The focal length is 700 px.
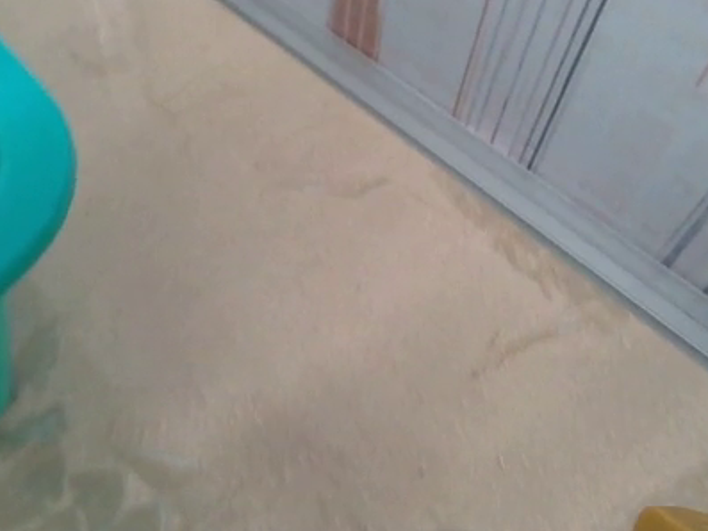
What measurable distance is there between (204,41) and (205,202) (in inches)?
3.71

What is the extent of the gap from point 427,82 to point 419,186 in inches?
4.27

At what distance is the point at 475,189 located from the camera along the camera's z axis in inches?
10.72

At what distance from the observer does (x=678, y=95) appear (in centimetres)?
27.4

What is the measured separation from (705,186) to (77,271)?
234 millimetres

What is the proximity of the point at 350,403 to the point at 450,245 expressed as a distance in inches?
2.84

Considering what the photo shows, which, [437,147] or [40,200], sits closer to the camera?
[40,200]

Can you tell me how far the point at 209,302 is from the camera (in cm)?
22.8

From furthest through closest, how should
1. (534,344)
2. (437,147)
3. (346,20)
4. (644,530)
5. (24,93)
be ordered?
(346,20)
(437,147)
(534,344)
(24,93)
(644,530)

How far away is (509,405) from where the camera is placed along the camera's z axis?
22.0 cm

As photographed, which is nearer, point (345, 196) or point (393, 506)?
point (393, 506)

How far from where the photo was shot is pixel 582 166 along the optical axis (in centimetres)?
32.0

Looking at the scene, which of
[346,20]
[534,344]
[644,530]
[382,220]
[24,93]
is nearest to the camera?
[644,530]

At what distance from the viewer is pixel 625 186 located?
31.0 cm

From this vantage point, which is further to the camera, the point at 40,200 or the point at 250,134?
the point at 250,134

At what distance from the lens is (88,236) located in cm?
23.7

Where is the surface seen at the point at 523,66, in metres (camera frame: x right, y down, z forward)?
(0.071, -0.085, 0.314)

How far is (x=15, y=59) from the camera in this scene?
0.132m

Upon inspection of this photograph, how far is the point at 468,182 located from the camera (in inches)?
10.79

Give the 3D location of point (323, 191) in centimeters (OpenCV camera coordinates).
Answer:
(-1.2, -2.7, 26.2)

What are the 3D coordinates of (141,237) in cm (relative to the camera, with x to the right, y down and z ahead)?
(-7.4, -1.0, 24.0)

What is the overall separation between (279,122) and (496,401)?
138 mm

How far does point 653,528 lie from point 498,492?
0.115m
